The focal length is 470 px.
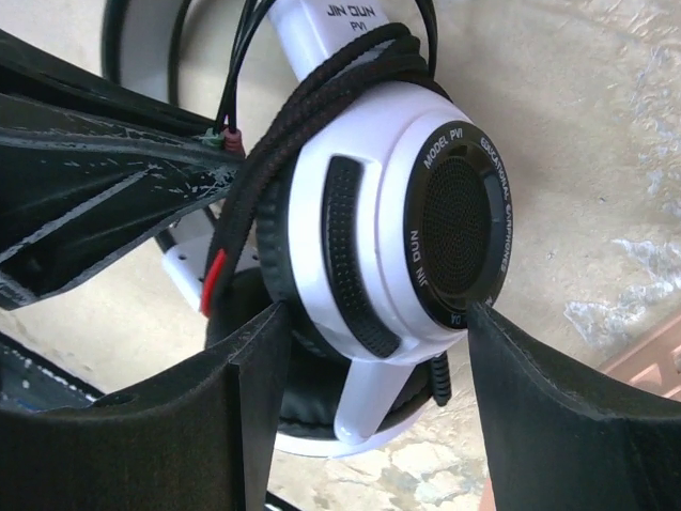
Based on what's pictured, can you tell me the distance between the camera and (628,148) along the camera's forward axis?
0.552 feet

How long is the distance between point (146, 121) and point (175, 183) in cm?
2.0

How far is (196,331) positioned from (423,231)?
23.4 cm

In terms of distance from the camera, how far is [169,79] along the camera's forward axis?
245 mm

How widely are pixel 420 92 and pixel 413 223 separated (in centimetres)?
4.4

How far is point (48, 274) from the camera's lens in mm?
153

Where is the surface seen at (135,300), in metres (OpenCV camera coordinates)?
(-0.143, 0.032, 0.339)

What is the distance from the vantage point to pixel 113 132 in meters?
0.136

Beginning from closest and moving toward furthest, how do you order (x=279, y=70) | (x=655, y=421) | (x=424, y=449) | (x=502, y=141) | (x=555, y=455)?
(x=655, y=421), (x=555, y=455), (x=502, y=141), (x=279, y=70), (x=424, y=449)

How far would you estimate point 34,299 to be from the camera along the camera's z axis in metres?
0.154

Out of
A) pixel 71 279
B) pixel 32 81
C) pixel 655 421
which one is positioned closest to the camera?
pixel 655 421

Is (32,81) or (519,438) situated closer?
(519,438)

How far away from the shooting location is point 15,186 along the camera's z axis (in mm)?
137

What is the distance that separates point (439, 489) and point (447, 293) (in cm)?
19.8

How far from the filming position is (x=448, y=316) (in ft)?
0.456

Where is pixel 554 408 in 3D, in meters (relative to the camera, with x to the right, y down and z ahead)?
(0.034, 0.025, 0.071)

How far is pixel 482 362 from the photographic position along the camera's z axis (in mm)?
122

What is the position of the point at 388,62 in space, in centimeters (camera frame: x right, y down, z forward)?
(1.4, -5.7, 13.7)

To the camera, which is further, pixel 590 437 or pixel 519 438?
pixel 519 438

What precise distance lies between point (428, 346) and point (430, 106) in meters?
0.074

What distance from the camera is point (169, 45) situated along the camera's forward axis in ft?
0.771

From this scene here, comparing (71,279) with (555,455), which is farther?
(71,279)

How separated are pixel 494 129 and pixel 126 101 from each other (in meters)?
0.135
